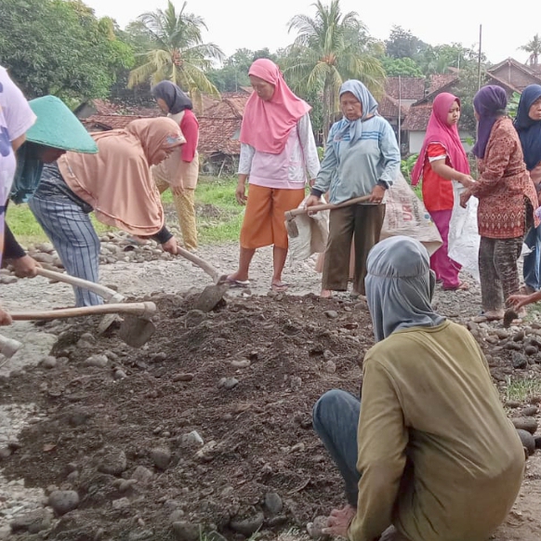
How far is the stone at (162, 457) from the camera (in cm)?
300.0
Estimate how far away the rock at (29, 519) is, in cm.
267.8
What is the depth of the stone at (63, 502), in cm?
279.3
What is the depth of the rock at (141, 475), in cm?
288.7
